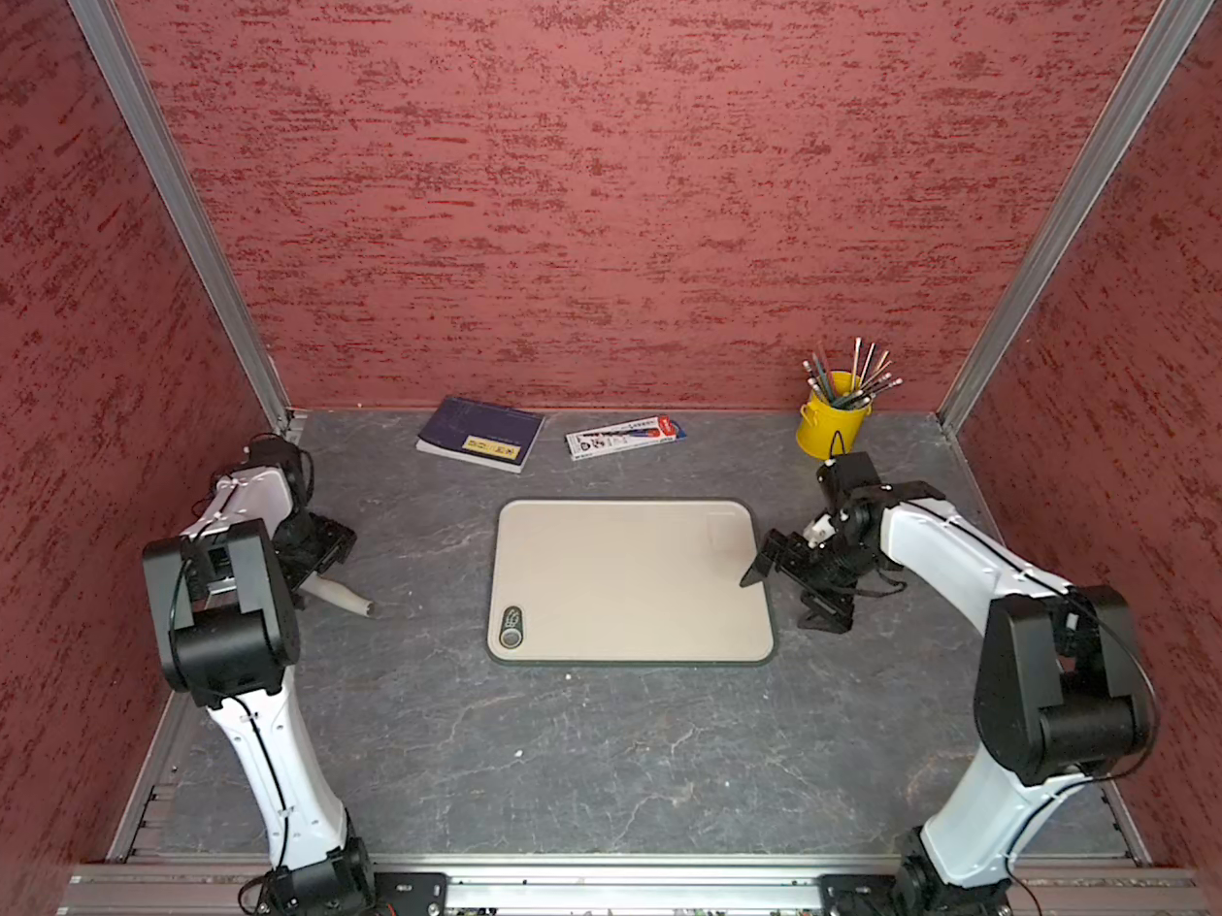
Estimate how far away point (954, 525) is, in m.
0.63
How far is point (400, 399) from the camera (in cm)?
125.6
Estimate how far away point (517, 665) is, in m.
0.94
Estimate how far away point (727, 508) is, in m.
1.10
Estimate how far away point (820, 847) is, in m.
0.80
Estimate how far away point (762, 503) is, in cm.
112.1
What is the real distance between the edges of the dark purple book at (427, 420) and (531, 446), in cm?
18.9
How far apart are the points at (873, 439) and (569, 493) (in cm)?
53.2
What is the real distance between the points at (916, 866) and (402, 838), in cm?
54.5
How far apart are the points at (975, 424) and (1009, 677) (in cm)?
84.0
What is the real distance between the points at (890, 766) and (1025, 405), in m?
0.59
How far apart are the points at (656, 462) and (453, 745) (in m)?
0.55
